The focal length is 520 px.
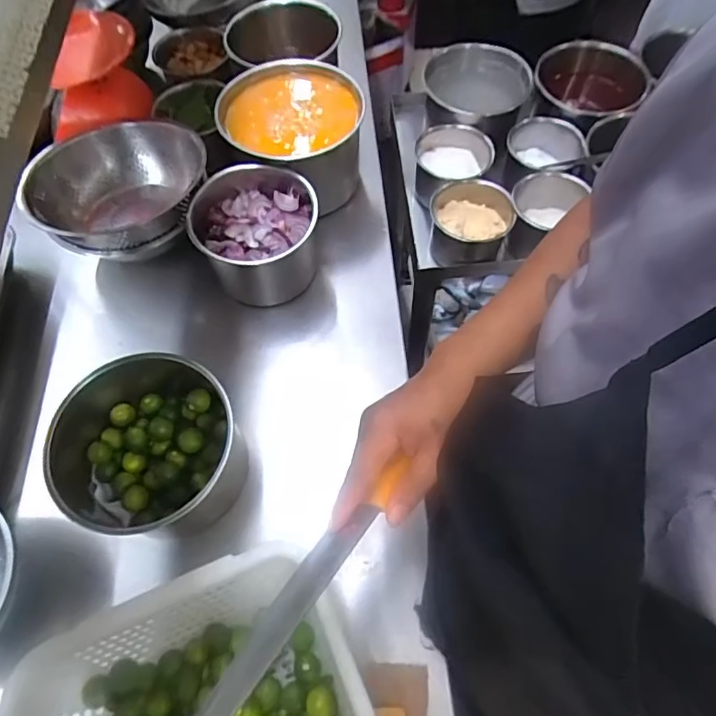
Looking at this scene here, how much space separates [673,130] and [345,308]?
483 millimetres

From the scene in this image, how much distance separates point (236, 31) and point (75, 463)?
70.3 centimetres

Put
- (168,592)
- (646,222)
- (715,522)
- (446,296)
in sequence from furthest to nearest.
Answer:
(446,296) > (168,592) > (646,222) > (715,522)

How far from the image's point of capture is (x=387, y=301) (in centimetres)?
70.7

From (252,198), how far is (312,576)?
1.607ft

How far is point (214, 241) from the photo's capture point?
652mm

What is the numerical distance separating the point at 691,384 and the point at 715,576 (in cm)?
8.3

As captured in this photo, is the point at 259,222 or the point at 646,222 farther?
the point at 259,222

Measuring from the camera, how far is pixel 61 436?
56.2 cm

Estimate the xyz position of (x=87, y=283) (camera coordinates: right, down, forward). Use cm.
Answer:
(-37.0, -10.1, 70.7)

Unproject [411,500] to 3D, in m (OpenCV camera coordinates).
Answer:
(0.039, 0.102, 0.373)

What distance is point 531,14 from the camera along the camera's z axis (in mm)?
1065

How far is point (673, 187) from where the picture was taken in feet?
0.836

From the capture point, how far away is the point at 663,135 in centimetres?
25.8

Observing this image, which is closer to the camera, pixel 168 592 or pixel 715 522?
pixel 715 522

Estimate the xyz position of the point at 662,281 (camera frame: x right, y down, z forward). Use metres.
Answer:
(0.144, -0.036, 0.245)

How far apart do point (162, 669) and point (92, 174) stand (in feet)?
2.013

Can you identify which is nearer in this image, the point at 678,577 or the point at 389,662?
the point at 678,577

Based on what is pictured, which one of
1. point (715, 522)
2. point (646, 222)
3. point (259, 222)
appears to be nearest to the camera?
point (715, 522)

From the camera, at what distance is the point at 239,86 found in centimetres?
72.6

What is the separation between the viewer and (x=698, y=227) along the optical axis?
0.231 meters

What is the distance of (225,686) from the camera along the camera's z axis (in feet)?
0.964

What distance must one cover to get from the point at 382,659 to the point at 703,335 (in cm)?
43.5
